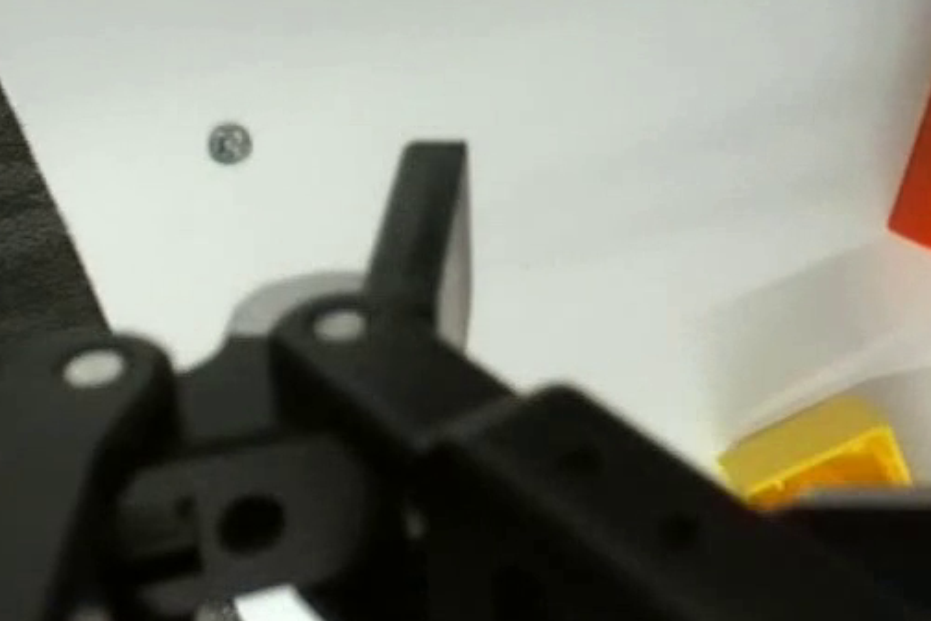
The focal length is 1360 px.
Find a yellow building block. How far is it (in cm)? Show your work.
Pixel: (828, 450)
Edge pixels: (721, 466), (894, 438)
Size in the image = √((894 - 721)² + (466 - 438)²) = 175 px
True size ≈ 3.4 cm
Distance from the camera = focal length · true size / size in the image = 1360 · 3.4 / 175 = 26.4 cm
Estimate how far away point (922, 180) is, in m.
0.266
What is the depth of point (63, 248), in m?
1.019
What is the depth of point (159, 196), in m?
0.251
